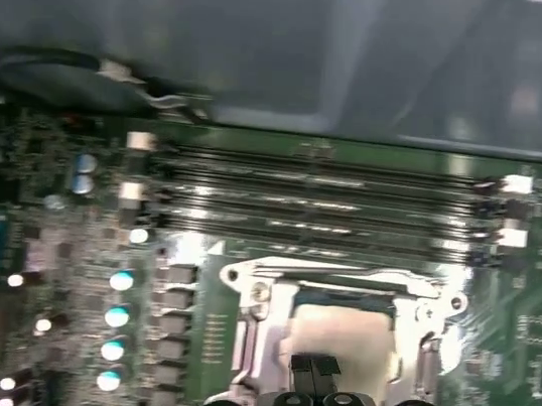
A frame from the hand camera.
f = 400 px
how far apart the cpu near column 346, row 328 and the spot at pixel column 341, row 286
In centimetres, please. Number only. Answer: 1.7
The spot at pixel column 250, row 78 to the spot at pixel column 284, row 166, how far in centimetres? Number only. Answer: 5.1
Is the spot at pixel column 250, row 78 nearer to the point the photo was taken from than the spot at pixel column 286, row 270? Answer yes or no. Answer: yes
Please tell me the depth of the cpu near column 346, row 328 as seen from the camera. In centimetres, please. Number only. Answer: 15.9
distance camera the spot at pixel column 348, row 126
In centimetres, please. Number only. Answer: 16.1
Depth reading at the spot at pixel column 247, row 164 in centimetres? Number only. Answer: 17.4
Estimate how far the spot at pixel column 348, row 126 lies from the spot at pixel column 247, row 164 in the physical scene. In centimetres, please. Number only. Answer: 4.5
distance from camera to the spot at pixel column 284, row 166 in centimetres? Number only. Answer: 17.3
